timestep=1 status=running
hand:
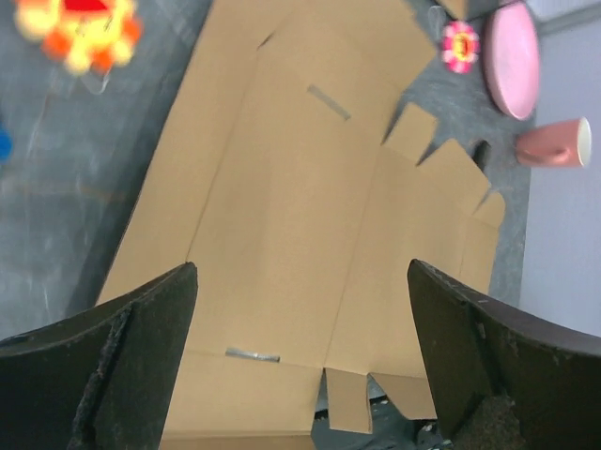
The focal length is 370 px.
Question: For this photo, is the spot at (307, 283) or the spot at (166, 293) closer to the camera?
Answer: the spot at (166, 293)

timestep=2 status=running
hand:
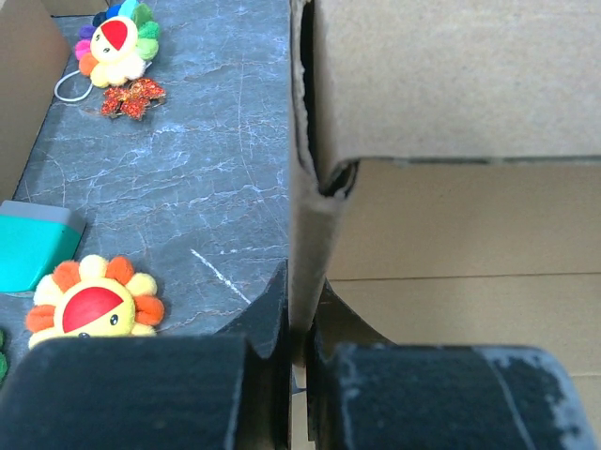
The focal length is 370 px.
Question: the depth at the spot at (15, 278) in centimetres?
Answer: 19.7cm

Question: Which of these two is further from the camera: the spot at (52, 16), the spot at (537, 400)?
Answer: the spot at (52, 16)

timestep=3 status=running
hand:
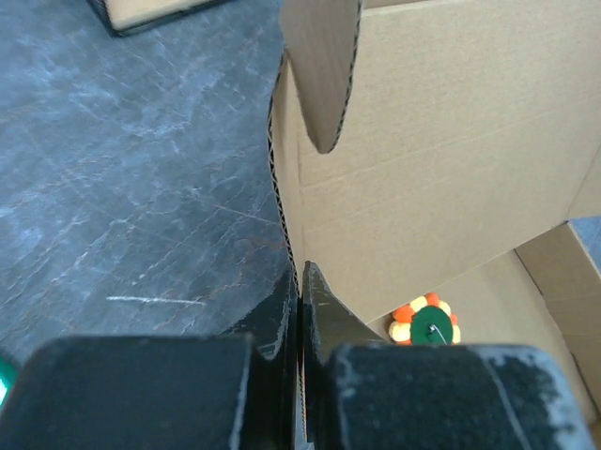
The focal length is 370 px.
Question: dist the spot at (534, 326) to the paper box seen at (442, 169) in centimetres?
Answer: 23.3cm

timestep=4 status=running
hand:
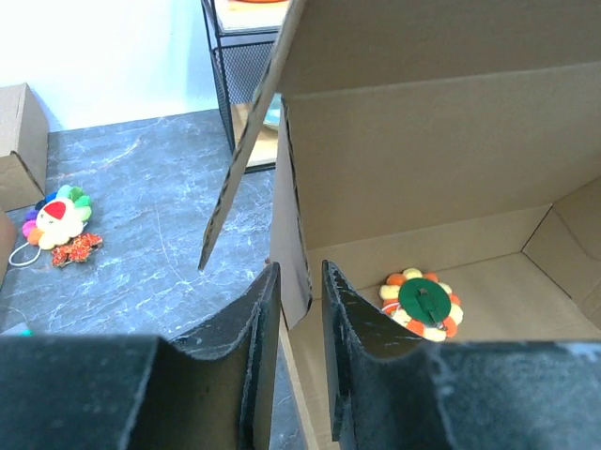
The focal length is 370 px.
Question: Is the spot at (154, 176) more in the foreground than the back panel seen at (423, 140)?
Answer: nope

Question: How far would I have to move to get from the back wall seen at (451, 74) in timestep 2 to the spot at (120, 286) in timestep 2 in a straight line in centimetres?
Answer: 19.9cm

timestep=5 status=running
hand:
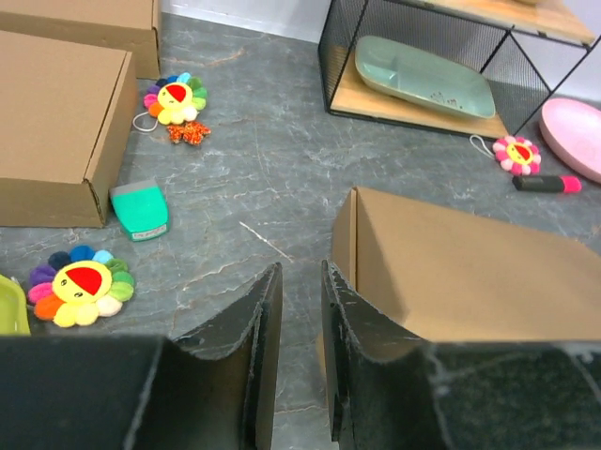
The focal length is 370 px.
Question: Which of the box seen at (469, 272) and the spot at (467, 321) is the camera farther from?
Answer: the box seen at (469, 272)

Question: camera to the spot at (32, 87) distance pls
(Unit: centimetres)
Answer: 32.0cm

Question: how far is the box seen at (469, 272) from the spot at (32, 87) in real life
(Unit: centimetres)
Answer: 39.2cm

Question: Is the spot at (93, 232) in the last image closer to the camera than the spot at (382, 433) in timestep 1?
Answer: yep

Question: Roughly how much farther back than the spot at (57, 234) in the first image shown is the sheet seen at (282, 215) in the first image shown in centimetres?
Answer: 11.1cm

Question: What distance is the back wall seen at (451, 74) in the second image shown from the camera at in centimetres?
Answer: 4.9cm

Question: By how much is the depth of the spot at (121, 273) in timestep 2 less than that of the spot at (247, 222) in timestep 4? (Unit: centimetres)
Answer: 18.5cm

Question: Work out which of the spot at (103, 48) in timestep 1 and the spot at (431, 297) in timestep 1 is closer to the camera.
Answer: the spot at (431, 297) in timestep 1

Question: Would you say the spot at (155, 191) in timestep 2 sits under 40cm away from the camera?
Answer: yep

